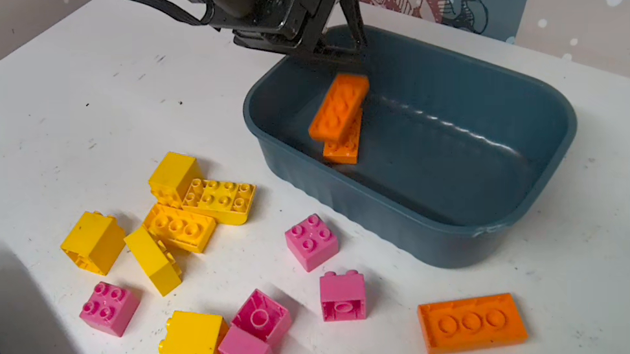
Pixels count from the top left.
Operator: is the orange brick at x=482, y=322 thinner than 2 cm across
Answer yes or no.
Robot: No
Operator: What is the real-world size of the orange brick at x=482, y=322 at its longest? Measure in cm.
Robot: 6.6 cm
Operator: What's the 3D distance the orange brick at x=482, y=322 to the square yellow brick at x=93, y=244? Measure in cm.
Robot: 30.7 cm
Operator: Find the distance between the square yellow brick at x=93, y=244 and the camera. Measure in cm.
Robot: 37.0 cm
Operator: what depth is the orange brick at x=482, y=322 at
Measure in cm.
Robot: 30.0 cm
